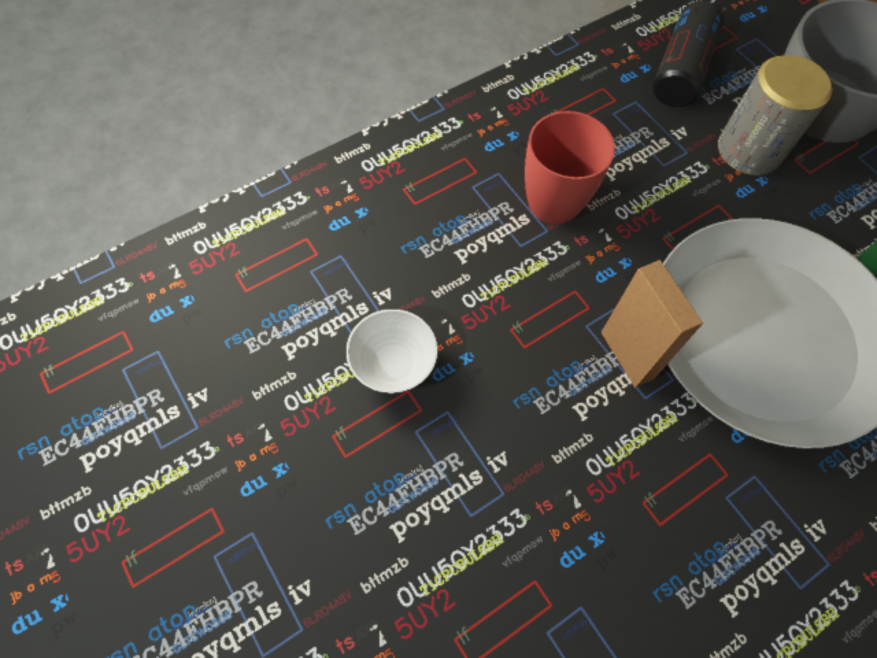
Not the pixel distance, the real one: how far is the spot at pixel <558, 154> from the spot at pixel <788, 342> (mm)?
303 mm
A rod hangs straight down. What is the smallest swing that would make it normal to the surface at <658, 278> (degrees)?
0°
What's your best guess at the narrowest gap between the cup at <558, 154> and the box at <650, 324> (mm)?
117 mm
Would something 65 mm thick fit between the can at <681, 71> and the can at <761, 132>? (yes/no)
No
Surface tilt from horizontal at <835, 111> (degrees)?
82°
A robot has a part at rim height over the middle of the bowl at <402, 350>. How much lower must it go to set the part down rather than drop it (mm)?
32 mm
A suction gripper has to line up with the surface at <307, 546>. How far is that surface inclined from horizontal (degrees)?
0°
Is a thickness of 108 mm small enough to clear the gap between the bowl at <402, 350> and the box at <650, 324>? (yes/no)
Yes
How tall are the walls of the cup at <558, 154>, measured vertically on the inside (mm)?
89 mm
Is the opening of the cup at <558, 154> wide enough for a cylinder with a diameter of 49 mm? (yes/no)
Yes
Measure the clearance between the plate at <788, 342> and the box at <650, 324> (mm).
7 mm
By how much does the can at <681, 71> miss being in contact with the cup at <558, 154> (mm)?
158 mm
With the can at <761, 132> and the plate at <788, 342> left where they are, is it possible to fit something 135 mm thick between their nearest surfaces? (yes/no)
No
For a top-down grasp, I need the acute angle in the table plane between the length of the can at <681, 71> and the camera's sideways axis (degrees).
67°
